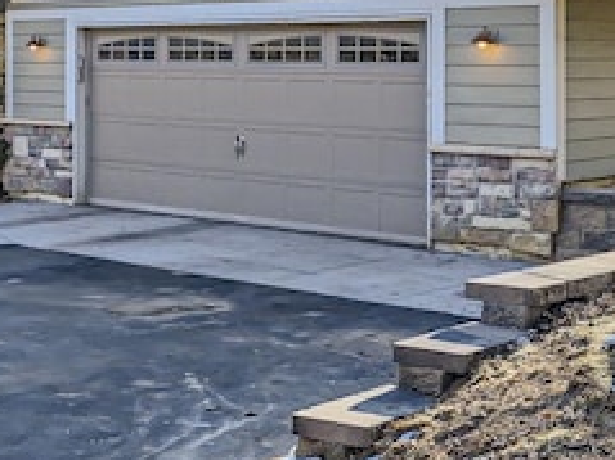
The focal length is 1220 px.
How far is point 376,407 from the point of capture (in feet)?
17.1

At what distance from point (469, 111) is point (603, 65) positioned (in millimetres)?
1204

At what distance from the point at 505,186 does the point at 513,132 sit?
17.5 inches

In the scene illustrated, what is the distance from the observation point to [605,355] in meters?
4.93

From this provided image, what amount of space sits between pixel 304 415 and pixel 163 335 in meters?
2.51

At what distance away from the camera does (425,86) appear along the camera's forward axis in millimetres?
10669

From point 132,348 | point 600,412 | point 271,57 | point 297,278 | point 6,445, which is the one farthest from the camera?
point 271,57

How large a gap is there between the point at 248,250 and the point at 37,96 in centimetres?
420

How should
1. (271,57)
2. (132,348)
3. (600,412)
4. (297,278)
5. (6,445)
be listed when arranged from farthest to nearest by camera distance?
(271,57) > (297,278) > (132,348) > (6,445) > (600,412)

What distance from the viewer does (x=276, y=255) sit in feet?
34.0

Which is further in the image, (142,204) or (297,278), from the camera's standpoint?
(142,204)

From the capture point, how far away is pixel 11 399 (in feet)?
19.7

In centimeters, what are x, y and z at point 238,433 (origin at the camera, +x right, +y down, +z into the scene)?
(-32, 90, 557)

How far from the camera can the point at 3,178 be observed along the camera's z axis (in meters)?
14.0

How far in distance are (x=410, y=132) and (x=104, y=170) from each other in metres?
3.92

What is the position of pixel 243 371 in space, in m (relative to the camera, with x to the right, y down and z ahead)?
(-0.35, 0.75, 6.64)

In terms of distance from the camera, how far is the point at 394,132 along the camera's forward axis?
1096cm

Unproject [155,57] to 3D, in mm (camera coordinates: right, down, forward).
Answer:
(-1585, -1801, 12626)

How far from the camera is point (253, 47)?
11.8m

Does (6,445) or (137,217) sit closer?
(6,445)

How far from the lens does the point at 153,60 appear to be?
41.5ft

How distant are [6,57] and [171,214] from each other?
300 centimetres

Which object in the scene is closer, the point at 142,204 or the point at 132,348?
the point at 132,348
